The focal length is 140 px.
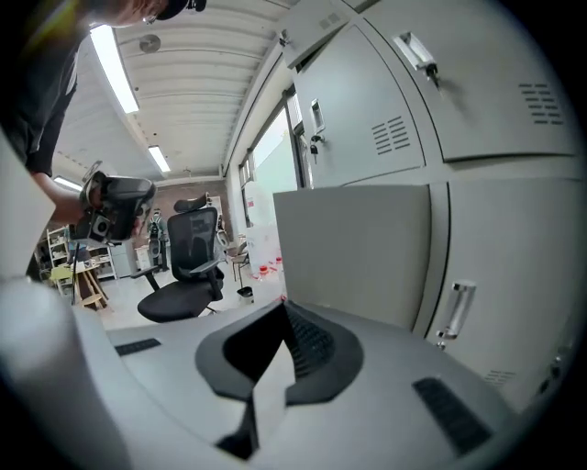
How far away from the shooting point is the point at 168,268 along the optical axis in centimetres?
298.8

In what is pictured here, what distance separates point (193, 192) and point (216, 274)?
4.023 m

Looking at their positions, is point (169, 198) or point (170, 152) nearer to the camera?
point (170, 152)

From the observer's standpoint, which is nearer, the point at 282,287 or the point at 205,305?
the point at 205,305

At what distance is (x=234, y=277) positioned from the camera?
2281 millimetres

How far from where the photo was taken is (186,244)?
38.55 inches

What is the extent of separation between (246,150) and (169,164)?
2.209 m

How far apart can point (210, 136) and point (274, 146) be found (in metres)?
1.611

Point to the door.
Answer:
(354,247)

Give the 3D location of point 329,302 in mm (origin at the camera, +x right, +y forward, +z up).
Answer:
(50, 152, -82)

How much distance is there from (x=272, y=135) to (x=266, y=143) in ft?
0.935

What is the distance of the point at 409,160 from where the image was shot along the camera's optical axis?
6.89 inches

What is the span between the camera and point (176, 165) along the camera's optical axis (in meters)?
2.996

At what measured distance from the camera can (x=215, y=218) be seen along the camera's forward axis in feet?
3.365

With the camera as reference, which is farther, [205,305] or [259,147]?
[259,147]

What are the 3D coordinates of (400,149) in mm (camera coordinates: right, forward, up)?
(198, 182, 149)

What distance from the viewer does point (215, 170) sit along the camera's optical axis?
13.338 ft

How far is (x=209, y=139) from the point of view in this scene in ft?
8.163
